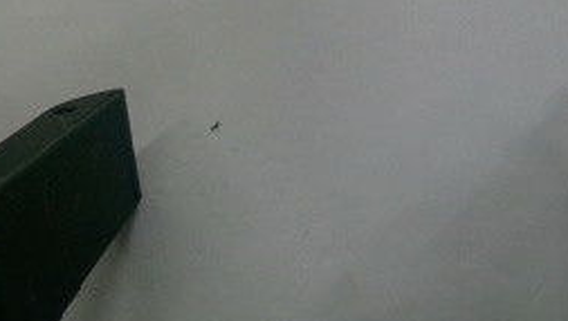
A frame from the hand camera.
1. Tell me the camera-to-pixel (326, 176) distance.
9.9 cm
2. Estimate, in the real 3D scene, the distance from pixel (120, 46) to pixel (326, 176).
5.6 cm
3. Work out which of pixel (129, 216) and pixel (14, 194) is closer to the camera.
pixel (14, 194)
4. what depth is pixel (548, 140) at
9.7 cm
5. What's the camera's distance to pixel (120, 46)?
11.3 cm
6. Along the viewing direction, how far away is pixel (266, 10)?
11.4 cm
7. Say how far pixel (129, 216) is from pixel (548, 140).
8.5 cm
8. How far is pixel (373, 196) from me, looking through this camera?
9.6 cm
